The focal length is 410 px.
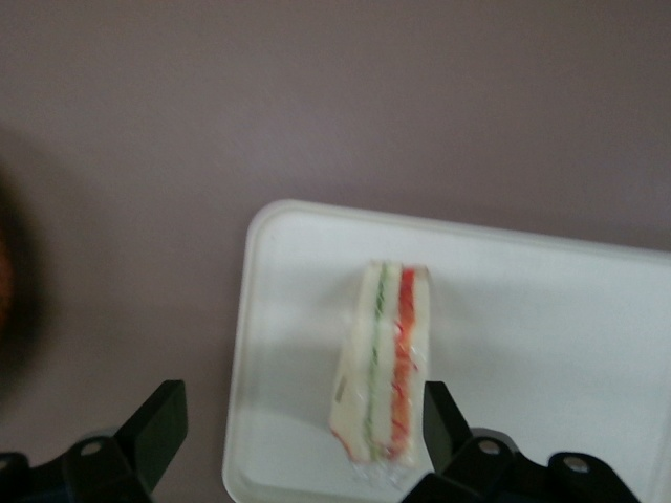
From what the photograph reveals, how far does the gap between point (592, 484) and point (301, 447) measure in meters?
0.294

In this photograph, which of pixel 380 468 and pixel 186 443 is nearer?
pixel 380 468

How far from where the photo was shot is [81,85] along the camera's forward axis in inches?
12.58

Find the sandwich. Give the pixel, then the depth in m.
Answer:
(386, 368), 0.274 m

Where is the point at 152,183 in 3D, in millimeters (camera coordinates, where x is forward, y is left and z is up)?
(327, 150, 59)

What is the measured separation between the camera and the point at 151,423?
120mm

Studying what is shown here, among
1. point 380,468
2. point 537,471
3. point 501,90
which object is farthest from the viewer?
point 501,90

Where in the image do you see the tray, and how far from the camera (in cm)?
(545, 346), 33.0 cm

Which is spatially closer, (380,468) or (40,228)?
(380,468)

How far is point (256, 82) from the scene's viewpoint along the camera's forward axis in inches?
12.41

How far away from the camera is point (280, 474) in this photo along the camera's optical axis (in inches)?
13.77

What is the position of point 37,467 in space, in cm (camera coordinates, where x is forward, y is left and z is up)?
(10.5, 7.8, -5.5)

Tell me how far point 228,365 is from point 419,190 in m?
0.214

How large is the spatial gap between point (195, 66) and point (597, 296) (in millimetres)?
366

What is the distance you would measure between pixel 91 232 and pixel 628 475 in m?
0.490

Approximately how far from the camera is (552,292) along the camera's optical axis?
1.065 feet

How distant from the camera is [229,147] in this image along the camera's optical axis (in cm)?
32.1

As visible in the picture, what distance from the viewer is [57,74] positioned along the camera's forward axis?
319 mm

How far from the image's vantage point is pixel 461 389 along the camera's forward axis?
0.336 metres
